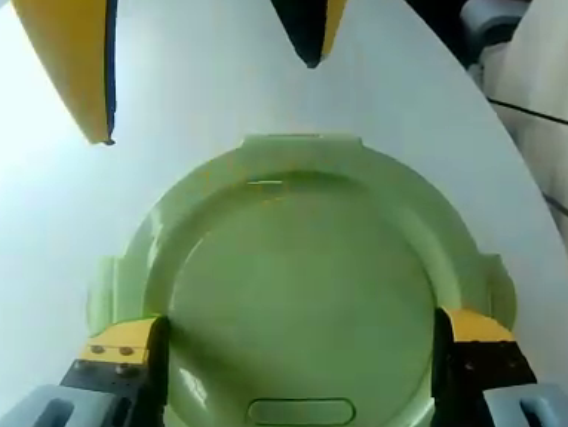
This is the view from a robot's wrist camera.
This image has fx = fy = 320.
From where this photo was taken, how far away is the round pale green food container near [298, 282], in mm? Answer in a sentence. The round pale green food container near [298, 282] is at a depth of 125 millimeters.
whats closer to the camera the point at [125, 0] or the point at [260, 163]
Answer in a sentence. Weighing the point at [125, 0] against the point at [260, 163] for camera distance, the nearer is the point at [260, 163].
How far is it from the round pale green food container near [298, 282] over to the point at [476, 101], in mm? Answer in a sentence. The round pale green food container near [298, 282] and the point at [476, 101] are 222 millimeters apart.
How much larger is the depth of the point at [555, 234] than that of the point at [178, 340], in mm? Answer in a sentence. The depth gap between the point at [178, 340] and the farther point at [555, 234] is 68 millimeters.
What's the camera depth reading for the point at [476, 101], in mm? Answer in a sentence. Relative to the camera, the point at [476, 101] sits at a depth of 220 millimeters.
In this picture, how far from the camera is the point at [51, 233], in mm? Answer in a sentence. Relative to the camera, the point at [51, 233] sits at a depth of 209 millimeters.
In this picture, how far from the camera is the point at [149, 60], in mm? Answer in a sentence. The camera is separated from the point at [149, 60] by 245 millimeters.
